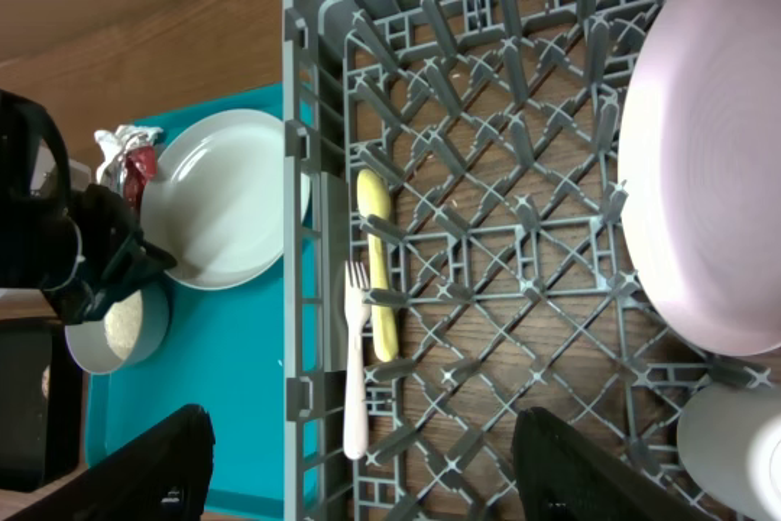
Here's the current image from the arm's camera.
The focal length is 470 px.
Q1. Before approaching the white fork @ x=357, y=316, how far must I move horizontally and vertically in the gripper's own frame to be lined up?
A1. Left 0.5 cm and down 13.0 cm.

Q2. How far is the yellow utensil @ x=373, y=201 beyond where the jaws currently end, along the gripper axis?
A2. About 29.9 cm.

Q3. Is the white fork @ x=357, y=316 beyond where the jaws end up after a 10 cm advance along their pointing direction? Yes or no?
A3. Yes.

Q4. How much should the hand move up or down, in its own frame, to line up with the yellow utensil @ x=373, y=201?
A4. Down 4.8 cm.

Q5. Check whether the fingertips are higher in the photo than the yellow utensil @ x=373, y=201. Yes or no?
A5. No.

